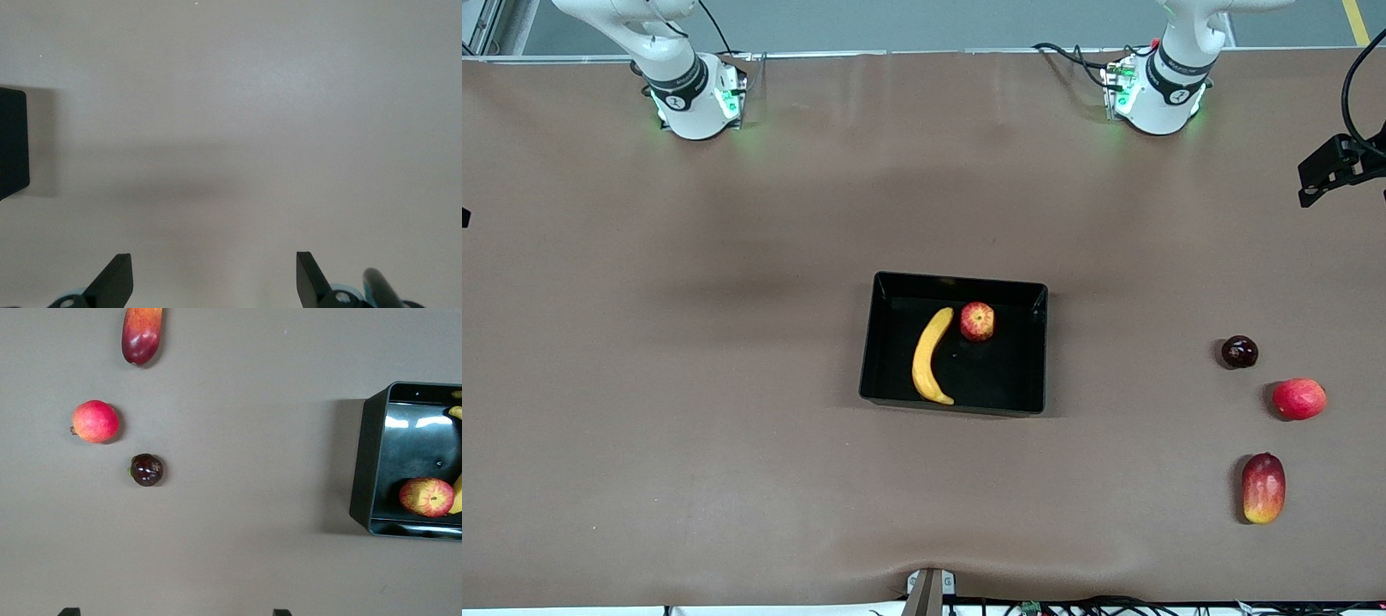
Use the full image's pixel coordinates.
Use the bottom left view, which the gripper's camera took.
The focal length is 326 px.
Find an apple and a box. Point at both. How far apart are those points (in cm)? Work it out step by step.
Apple: pixel (427, 496), depth ≈ 54.3 cm
Box: pixel (363, 458), depth ≈ 57.0 cm
Gap across the image ≈ 11.6 cm
Depth gap = 57.0 − 54.3 = 2.7 cm
Total distance = √(gap across the image² + depth gap²) = √(11.6² + 2.7²) = 11.9 cm
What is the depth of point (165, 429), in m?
0.617
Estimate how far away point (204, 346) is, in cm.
58.9
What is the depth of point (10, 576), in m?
0.685
